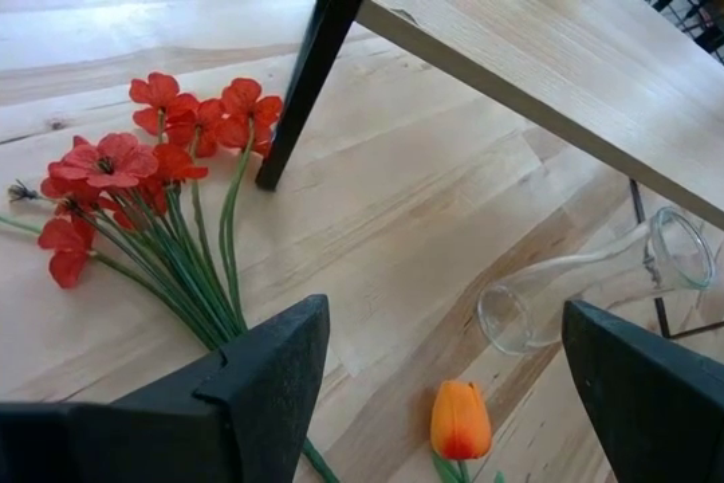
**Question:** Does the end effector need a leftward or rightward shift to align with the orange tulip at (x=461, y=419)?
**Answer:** right

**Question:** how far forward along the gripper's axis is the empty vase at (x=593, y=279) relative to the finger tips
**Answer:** 18.4 cm

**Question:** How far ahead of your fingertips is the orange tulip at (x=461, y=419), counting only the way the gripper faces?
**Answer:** 10.4 cm

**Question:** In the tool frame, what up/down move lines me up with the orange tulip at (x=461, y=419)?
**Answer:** down: 12.4 cm

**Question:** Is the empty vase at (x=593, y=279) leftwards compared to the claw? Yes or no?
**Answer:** no

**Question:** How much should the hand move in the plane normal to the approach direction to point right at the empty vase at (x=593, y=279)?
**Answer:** right: 11.6 cm; down: 7.2 cm

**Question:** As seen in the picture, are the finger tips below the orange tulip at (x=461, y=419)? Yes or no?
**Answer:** no

